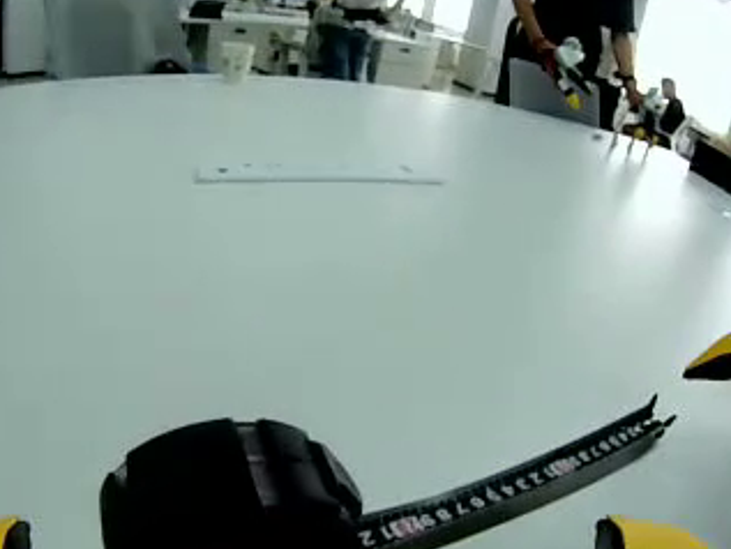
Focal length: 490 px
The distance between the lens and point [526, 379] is 320 millimeters.
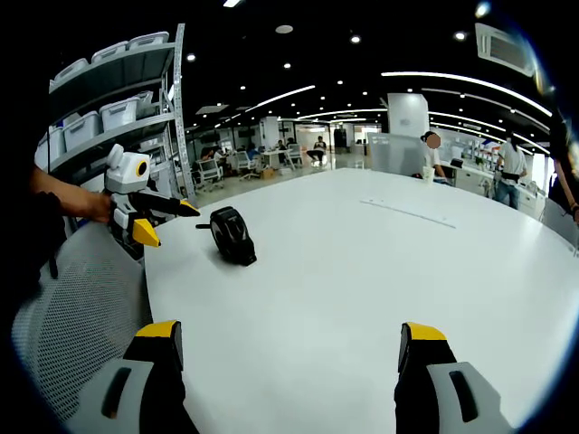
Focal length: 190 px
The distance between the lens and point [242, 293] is 247 millimeters.
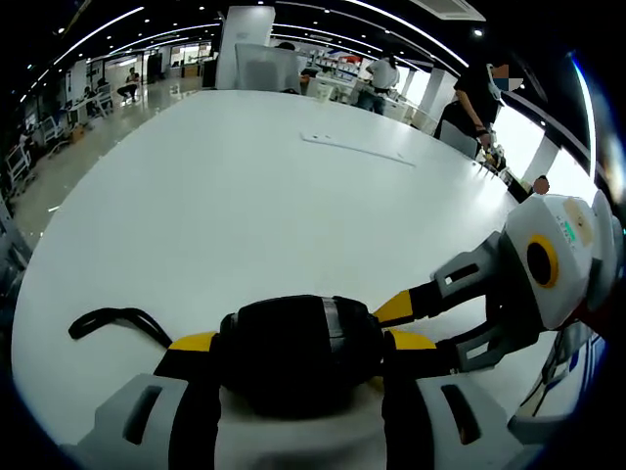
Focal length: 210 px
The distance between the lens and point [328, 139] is 445 millimeters.
